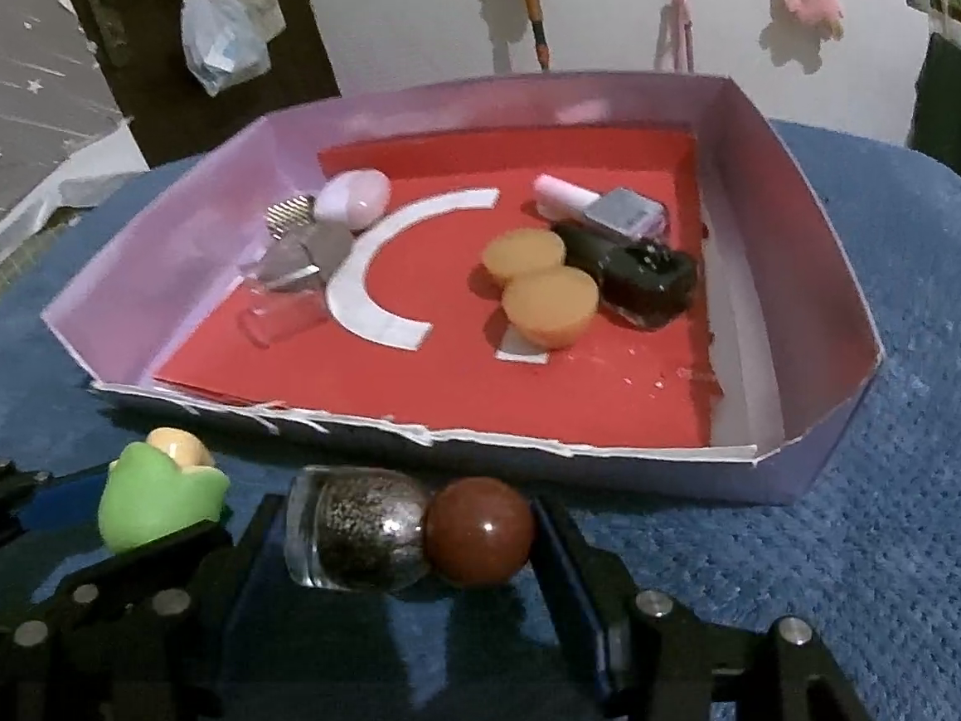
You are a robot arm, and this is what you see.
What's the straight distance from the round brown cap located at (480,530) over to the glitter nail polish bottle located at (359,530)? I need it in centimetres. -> 2.6 centimetres.
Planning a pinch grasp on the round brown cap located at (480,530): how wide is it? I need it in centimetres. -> 2.5 centimetres.
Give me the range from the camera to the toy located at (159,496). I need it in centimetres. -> 13.4 centimetres.
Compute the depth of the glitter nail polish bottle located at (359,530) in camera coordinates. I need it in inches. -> 4.2 inches.
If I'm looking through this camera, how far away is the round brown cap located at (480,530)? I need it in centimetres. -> 10.4 centimetres.
